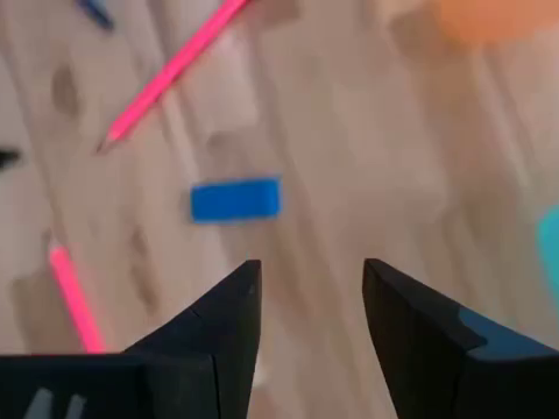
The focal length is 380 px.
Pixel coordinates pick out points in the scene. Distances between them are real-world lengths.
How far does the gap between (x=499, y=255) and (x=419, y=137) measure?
77 mm

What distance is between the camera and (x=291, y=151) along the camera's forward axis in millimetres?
216

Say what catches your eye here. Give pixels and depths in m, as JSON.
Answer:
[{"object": "blue eraser", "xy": [235, 199], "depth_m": 0.216}]

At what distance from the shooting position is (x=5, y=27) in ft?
0.78

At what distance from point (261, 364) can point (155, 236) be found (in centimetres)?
9.4

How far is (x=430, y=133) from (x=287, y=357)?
148 mm

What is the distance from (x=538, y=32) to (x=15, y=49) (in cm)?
31.3

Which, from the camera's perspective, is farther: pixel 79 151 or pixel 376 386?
pixel 79 151

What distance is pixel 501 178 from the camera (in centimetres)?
20.5

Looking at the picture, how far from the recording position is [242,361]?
0.260 ft

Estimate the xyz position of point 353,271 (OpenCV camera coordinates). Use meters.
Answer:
(0.041, 0.034, 0.208)

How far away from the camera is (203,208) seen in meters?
0.22

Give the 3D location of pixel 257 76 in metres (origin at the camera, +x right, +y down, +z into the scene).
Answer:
(-0.013, -0.078, 0.222)

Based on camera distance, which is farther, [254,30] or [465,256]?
[254,30]

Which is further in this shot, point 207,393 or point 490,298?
point 490,298

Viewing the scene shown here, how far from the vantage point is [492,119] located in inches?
8.20

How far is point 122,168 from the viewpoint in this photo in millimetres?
224

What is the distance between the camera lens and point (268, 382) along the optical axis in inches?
8.15
